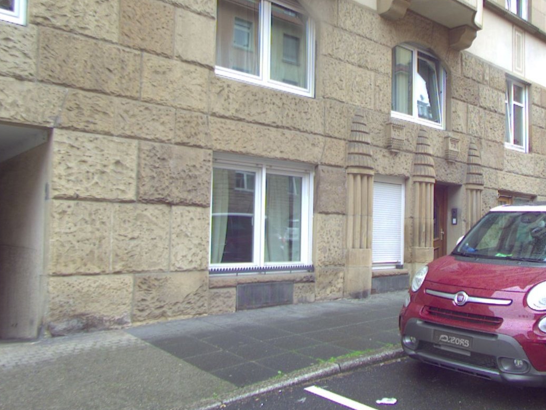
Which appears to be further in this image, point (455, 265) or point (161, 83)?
point (161, 83)

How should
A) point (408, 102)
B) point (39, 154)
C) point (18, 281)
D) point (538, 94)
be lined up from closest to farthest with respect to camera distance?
point (39, 154) < point (18, 281) < point (408, 102) < point (538, 94)

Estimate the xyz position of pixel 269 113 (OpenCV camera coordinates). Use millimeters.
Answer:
(-48, -1319, 7855)

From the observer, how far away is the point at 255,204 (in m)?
7.98

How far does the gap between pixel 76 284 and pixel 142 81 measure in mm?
2521

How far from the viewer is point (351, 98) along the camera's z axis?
9.00m

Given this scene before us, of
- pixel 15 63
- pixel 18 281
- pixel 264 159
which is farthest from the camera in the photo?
pixel 264 159

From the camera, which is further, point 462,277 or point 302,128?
point 302,128

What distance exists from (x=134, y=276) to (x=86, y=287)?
594 mm

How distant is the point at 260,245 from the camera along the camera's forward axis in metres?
7.97

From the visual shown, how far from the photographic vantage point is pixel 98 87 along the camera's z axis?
6.28m

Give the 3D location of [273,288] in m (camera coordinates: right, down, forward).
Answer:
(0.00, 1.23, 7.97)

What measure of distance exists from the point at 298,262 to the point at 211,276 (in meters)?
1.67

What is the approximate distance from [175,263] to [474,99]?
26.2 feet

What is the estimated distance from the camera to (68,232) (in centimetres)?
606

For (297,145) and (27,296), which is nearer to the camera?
(27,296)

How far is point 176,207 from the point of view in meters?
6.92

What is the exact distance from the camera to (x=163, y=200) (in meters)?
6.80

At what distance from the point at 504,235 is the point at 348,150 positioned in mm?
3313

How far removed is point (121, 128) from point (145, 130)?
296mm

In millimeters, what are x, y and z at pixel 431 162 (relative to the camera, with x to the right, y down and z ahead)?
(3178, -809, 10249)

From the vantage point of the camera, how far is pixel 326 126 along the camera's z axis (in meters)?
8.57

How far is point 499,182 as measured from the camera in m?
12.1
